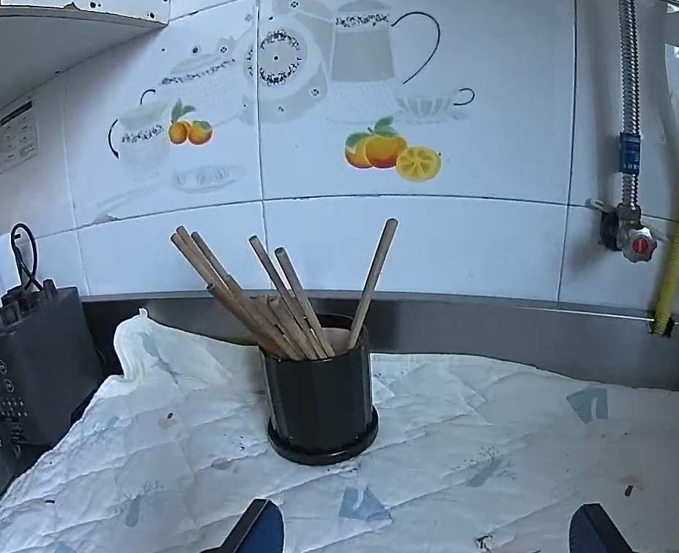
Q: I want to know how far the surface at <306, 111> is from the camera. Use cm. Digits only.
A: 47.2
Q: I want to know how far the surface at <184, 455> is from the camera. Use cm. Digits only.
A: 42.5
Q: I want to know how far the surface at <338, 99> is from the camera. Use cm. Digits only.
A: 46.0
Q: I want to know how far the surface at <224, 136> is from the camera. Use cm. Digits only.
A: 50.6
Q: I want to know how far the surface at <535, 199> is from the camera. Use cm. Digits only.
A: 43.0
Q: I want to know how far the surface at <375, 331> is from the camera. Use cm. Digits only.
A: 49.7
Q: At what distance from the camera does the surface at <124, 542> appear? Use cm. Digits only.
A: 31.3
